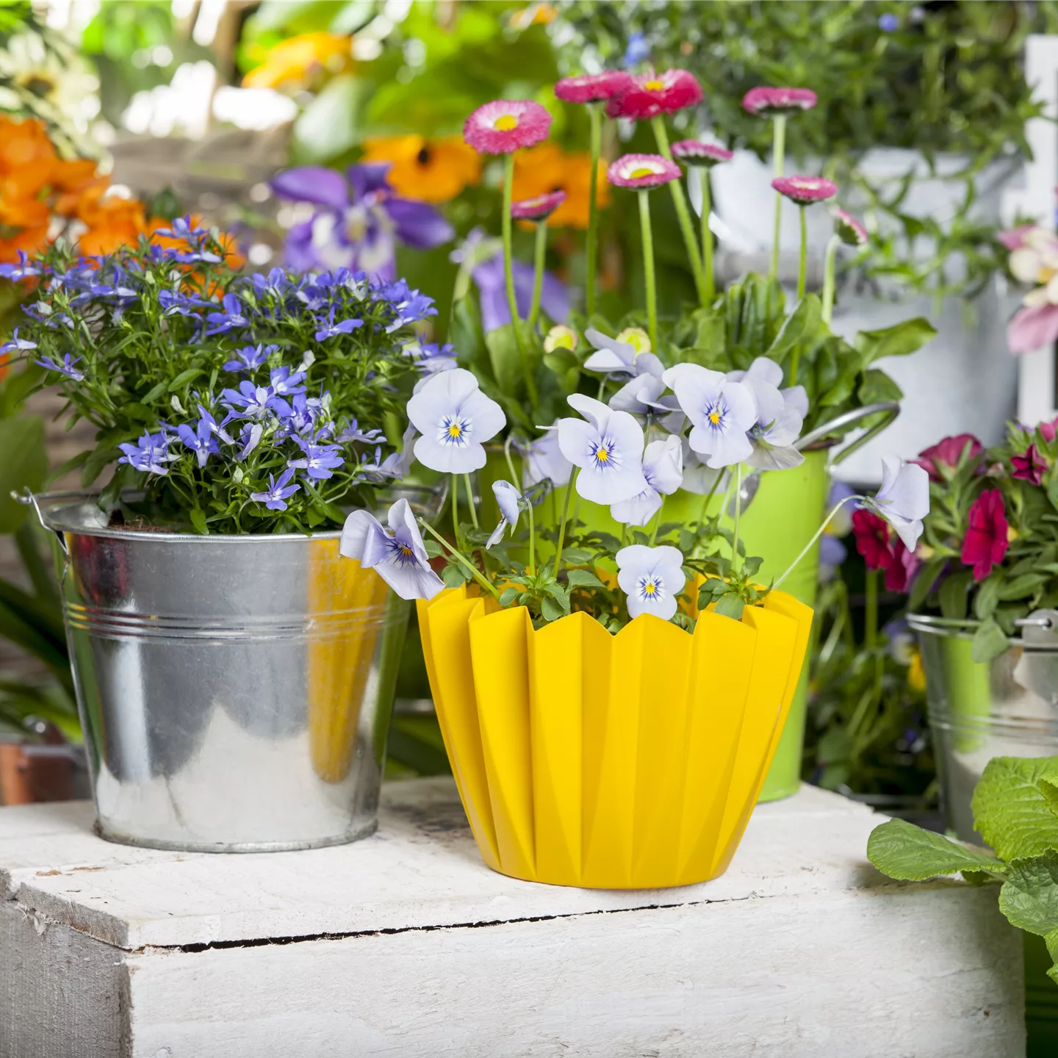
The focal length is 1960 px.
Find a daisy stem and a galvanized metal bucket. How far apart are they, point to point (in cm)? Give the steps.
Daisy stem: at (511, 279), depth: about 75.9 cm
Galvanized metal bucket: at (228, 683), depth: about 71.3 cm
Difference in the image plane: about 18.4 cm
Depth difference = 75.9 - 71.3 = 4.6 cm
Distance = sqrt(difference in the image plane^2 + depth difference^2) = sqrt(18.4^2 + 4.6^2) = 19.0 cm
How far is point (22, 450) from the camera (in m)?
0.887
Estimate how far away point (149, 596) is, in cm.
71.0
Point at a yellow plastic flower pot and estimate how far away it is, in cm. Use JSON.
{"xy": [612, 735], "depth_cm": 66.7}
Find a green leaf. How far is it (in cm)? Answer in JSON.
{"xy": [923, 853], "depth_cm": 70.2}
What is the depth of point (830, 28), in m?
0.951
